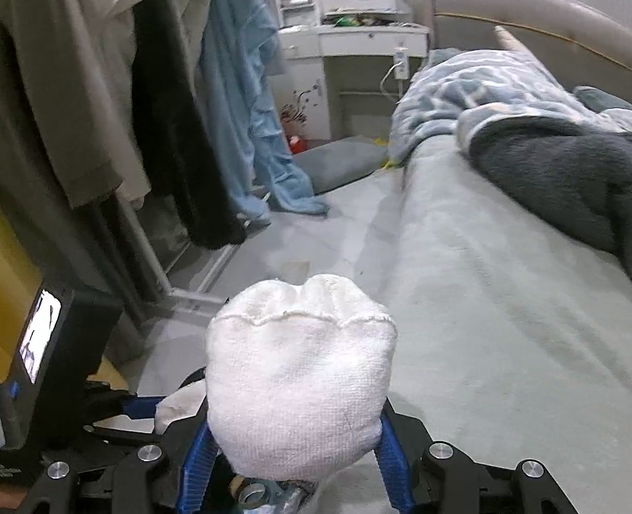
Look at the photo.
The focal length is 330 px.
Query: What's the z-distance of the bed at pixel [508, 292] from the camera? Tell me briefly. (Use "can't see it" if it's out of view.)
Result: 0.246 meters, roughly.
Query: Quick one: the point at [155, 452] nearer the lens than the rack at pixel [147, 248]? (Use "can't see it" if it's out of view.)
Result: yes
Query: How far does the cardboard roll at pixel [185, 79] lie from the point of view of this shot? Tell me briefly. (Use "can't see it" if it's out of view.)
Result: can't see it
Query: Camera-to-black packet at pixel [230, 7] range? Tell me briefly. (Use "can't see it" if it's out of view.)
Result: can't see it
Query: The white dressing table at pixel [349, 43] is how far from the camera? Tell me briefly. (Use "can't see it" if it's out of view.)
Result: It's 1.249 meters away.
